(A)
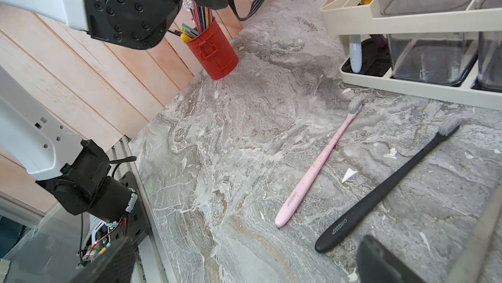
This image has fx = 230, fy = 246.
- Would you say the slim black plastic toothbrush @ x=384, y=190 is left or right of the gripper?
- Right.
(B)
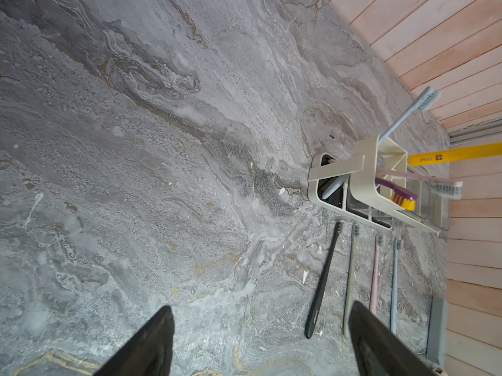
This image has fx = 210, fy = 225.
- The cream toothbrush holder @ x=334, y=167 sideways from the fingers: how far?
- 106 mm to the right.
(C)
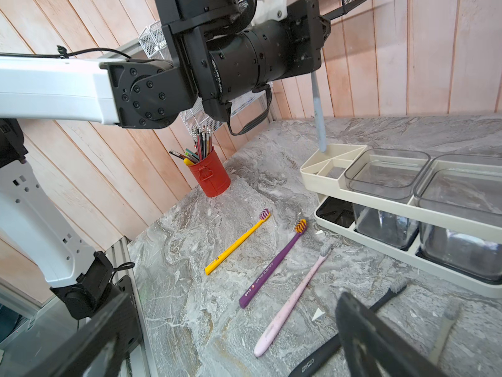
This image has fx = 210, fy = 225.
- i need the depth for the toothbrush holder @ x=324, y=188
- 320 mm.
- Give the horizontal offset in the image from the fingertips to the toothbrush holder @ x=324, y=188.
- 133 mm to the right.
